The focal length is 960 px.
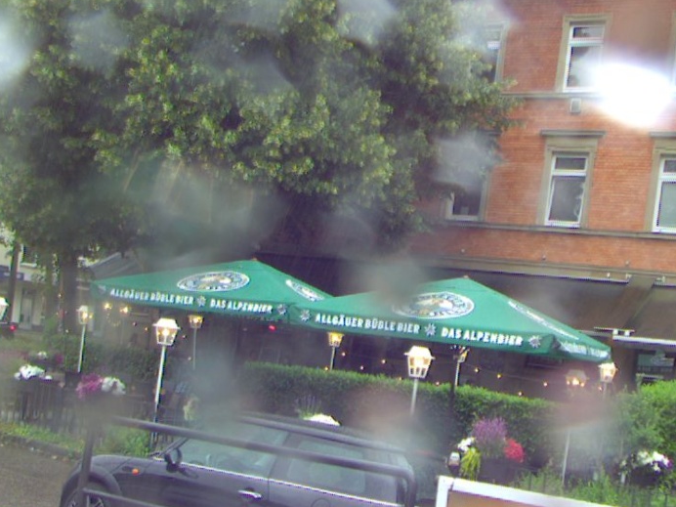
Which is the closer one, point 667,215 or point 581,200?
point 667,215

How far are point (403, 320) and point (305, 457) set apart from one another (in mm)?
6744

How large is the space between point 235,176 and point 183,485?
454 inches

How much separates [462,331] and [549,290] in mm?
12280

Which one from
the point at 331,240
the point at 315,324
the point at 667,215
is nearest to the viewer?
the point at 315,324

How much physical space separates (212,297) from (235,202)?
579 cm

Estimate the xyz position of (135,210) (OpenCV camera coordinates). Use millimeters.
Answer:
(-4002, -796, 19185)

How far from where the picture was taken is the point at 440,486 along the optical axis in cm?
719

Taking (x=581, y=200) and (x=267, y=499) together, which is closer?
(x=267, y=499)

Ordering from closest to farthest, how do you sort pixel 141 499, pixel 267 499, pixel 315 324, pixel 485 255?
pixel 267 499, pixel 141 499, pixel 315 324, pixel 485 255

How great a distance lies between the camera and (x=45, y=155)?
2252 centimetres

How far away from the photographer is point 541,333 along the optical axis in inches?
506

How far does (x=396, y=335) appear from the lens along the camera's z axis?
13.8 metres

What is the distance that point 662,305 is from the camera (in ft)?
77.0

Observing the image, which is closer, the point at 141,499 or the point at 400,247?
the point at 141,499

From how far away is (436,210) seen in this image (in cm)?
2759

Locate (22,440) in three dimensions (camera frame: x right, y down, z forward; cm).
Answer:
(-511, 289, 1528)

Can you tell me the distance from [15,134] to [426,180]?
9.90 metres

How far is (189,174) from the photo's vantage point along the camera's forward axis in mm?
18277

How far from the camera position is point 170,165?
18.2m

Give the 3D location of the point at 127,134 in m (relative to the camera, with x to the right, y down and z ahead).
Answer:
(-4.20, -2.25, 19.45)

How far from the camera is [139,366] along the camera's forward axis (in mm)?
23287

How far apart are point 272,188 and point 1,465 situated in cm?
813
